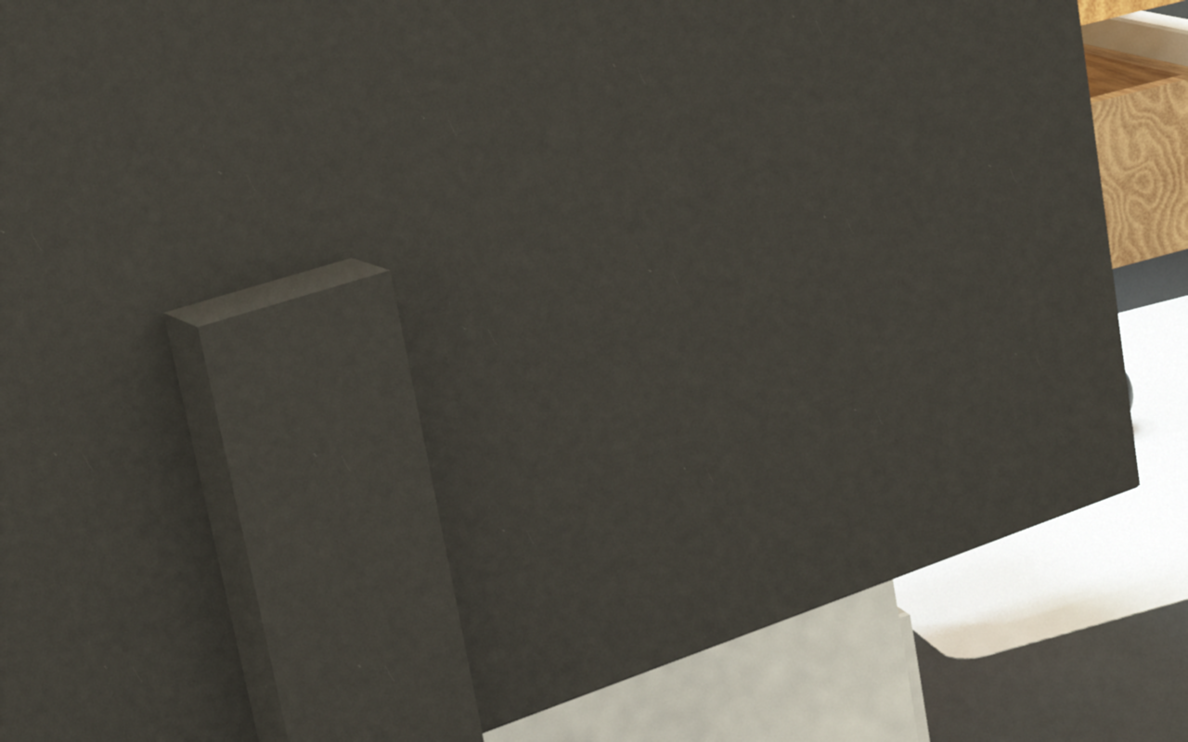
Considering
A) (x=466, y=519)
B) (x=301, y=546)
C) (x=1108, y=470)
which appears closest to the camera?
(x=301, y=546)

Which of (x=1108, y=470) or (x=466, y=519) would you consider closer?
(x=466, y=519)

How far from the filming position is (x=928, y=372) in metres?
0.896

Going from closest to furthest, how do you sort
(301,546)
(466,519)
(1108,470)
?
(301,546) → (466,519) → (1108,470)

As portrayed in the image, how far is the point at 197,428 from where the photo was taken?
0.776 m

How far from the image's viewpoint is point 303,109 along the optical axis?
2.573ft

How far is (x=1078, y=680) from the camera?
1142mm

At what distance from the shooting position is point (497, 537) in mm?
834

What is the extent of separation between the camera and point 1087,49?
108.6 cm

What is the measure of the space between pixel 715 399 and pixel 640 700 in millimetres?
147

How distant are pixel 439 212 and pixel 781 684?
0.251 m

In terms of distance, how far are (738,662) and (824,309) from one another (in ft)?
0.506

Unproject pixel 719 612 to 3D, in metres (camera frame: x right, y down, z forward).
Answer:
(0.037, 0.072, 0.874)

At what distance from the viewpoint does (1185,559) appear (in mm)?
1241

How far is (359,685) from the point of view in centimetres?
79.1

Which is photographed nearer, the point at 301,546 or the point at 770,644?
the point at 301,546

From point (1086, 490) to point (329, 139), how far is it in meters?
0.286

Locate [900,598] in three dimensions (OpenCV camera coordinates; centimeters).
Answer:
(13.1, 9.7, 125.5)

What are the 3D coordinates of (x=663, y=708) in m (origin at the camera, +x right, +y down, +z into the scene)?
(0.023, 0.111, 0.970)

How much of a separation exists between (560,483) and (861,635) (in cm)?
18.7

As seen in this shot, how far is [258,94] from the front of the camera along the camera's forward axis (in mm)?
778

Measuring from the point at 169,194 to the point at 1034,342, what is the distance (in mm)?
288

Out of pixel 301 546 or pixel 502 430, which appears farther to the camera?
pixel 502 430
